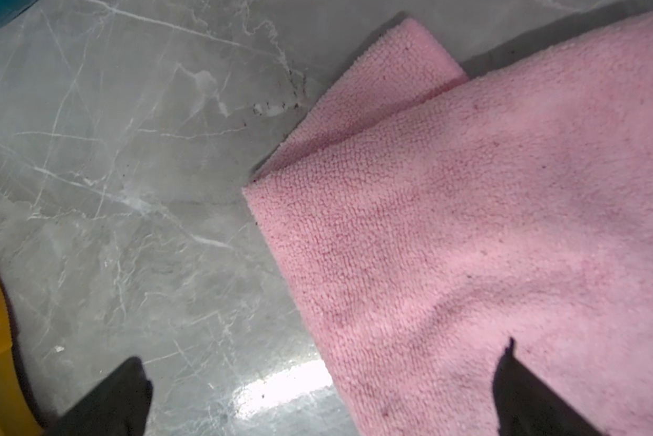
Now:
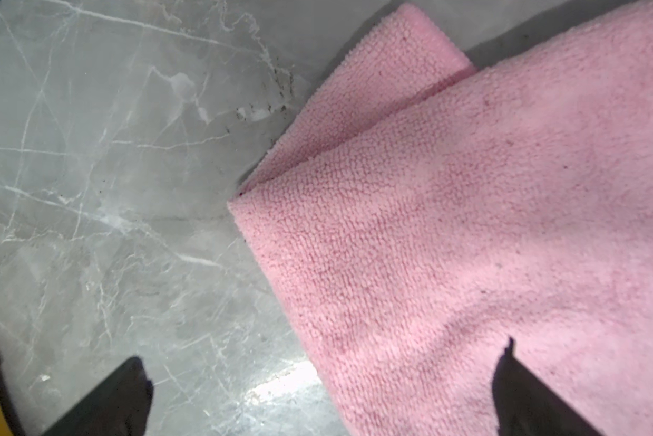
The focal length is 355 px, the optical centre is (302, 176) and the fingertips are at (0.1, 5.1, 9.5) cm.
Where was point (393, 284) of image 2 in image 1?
[389, 267]
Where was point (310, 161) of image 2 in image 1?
[319, 152]
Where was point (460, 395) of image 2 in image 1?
[446, 369]
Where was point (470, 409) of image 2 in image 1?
[454, 383]
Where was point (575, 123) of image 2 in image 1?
[553, 128]
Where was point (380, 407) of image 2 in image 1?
[373, 379]
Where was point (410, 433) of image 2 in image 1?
[399, 404]
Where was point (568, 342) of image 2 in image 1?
[543, 323]
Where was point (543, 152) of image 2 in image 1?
[525, 153]
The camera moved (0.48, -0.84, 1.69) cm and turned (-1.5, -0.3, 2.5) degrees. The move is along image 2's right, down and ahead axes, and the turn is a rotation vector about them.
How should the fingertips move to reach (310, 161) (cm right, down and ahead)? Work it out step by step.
In image 1: (319, 152)
Lens distortion: small, but non-square pixels can throw off triangulation
Depth ≈ 13.0 cm
Right of the camera = (x - centre x) * depth / focal length = (310 - 302) * 13.0 / 355 = 0.3 cm
Down from the camera = (y - centre y) * depth / focal length = (161 - 176) * 13.0 / 355 = -0.5 cm
Offset = (right, down, depth) - fingertips = (0.3, -0.5, 13.0) - (0.1, 5.1, 9.5) = (0.2, -5.6, 3.5) cm
Between the fingers? no
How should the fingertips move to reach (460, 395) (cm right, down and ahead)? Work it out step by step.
In image 1: (446, 369)
Lens distortion: small
Without the rotation = (446, 369) rotated by (1.5, 0.3, -2.5) degrees = (454, 351)
Shift in y = 351 - 395 = -44 px
Pixels from centre = 351 - 176 = 175 px
Depth = (focal length * move down - pixels from centre * move ahead) / shift = (355 * (-0.84) - 175 * 1.69) / (-44) = (-298.2 - 295.75) / (-44) = -593.95 / (-44) = 13.5 cm
Right of the camera ≈ 6.0 cm
Down from the camera ≈ 7.8 cm
Offset = (right, down, depth) - fingertips = (6.0, 7.8, 13.5) - (0.1, 5.1, 9.5) = (5.9, 2.7, 4.0) cm
Between the fingers? no
